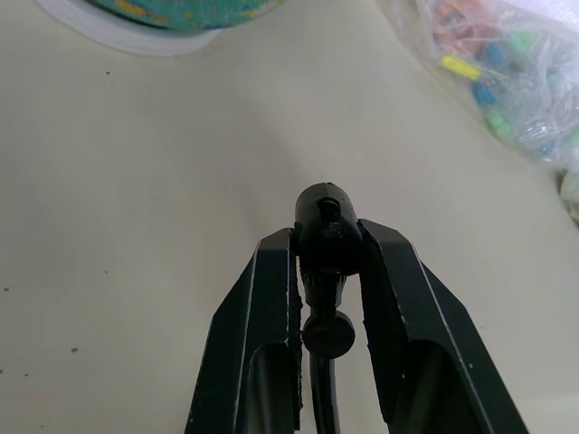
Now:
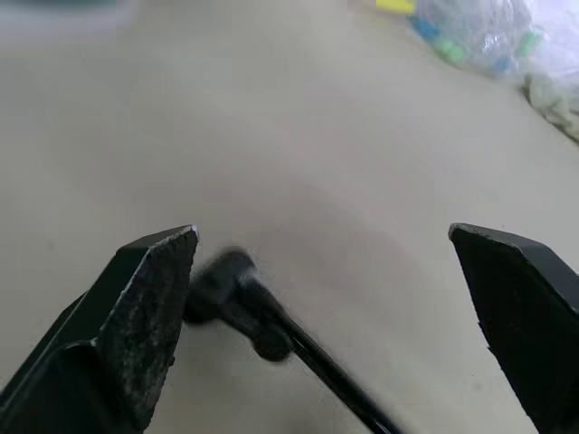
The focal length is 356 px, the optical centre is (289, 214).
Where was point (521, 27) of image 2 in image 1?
[574, 122]
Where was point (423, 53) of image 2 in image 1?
[473, 120]
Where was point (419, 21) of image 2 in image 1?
[479, 87]
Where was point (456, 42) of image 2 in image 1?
[507, 119]
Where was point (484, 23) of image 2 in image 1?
[540, 110]
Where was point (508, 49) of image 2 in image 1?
[555, 138]
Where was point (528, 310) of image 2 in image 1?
on the gripper
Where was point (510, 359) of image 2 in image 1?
on the gripper
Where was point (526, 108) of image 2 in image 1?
[554, 197]
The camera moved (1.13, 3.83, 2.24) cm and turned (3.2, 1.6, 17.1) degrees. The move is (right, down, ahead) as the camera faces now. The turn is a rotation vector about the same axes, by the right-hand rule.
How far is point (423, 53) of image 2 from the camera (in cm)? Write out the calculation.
Same point in image 1: (473, 120)
Lens distortion: small
Corrected for the turn = (473, 120) rotated by (-3.2, -1.6, -17.1) degrees = (426, 95)
Parallax in y = 95 - 53 = 42 px
Pixels from centre = 95 - 214 = -119 px
Depth = (focal length * move down - pixels from centre * move ahead) / parallax = (356 * 3.83 - (-119) * 2.24) / 42 = (1363.48 - (-266.56)) / 42 = 1630.04 / 42 = 38.8 cm
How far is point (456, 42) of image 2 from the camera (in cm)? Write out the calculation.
Same point in image 1: (507, 119)
Lens distortion: small
Corrected for the turn = (507, 119) rotated by (-3.2, -1.6, -17.1) degrees = (457, 85)
Parallax in y = 85 - 42 = 43 px
Pixels from centre = 85 - 214 = -129 px
Depth = (focal length * move down - pixels from centre * move ahead) / parallax = (356 * 3.83 - (-129) * 2.24) / 43 = (1363.48 - (-288.96)) / 43 = 1652.44 / 43 = 38.4 cm
